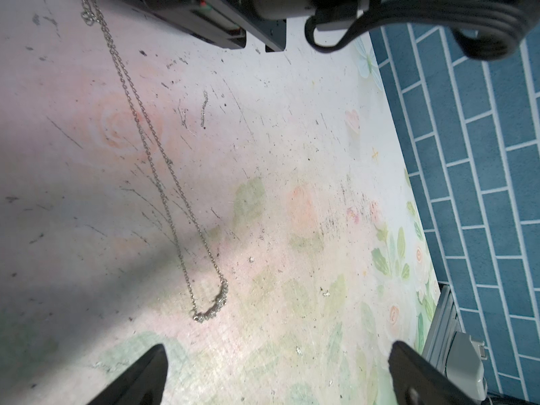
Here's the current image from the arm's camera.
Input: Q: distance between the point at x=457, y=119 and the sparkly pendant at x=222, y=299 (m)? Just the number.
Output: 0.477
Input: What distance is the sparkly pendant at x=222, y=299 from the camera at (m)? Just the number.
Output: 0.156
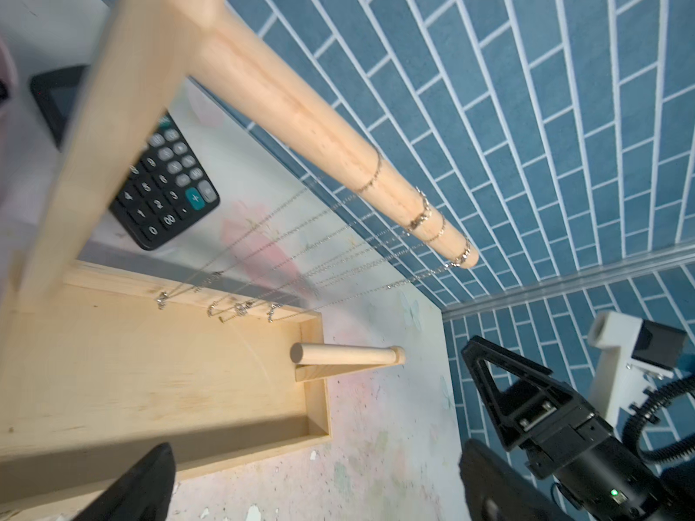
Input: Q: distance between the point at x=293, y=109 and the point at x=218, y=216 (m)? Just the number.
Output: 0.297
Input: What distance is the point at x=293, y=109 from the camera at (m)? Just the number.
Output: 0.091
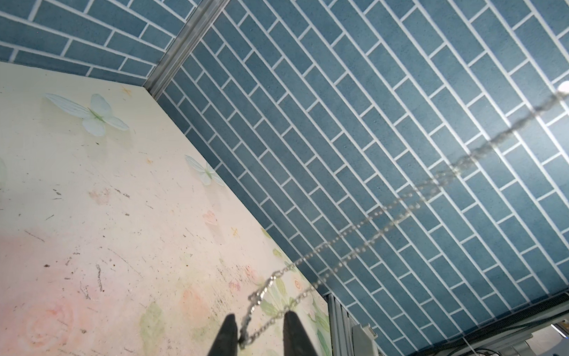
Input: Q: distance between the point at x=399, y=137 and the point at x=451, y=45 (m)? Just the number.
Output: 0.190
Input: What distance is the point at x=50, y=34 from the camera at (m)? Just the number.
Output: 0.320
